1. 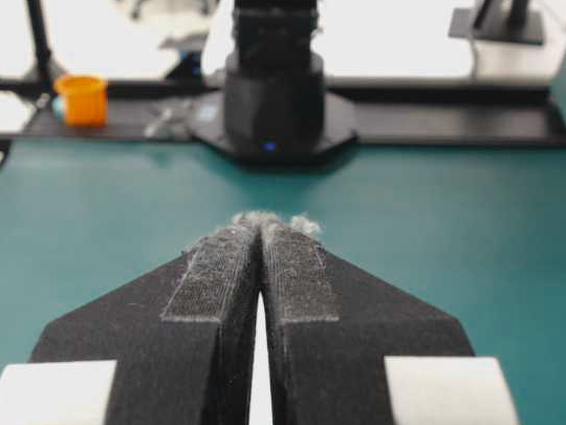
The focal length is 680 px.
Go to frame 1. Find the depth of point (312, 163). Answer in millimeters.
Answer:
793mm.
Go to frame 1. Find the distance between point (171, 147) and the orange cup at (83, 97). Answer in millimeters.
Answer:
131mm.
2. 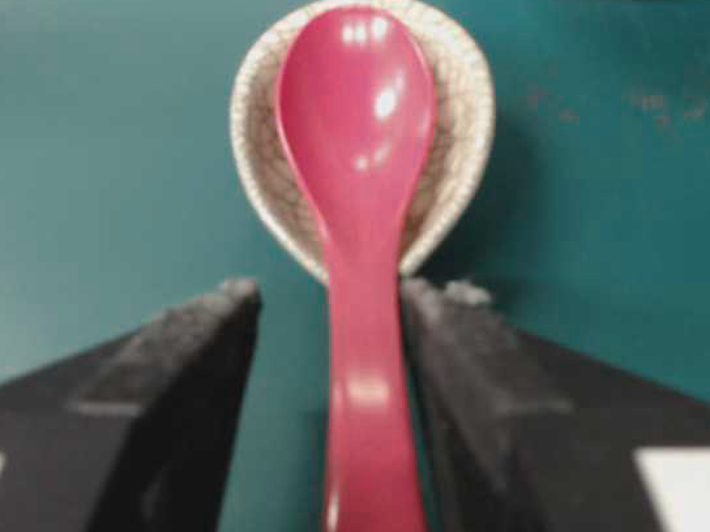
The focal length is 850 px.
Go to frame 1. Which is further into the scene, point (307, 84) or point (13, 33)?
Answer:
Point (13, 33).
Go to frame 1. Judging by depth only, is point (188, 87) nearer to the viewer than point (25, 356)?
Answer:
No.
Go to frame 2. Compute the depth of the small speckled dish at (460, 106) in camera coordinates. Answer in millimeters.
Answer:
205mm.
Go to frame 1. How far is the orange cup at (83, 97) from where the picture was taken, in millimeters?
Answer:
837mm.
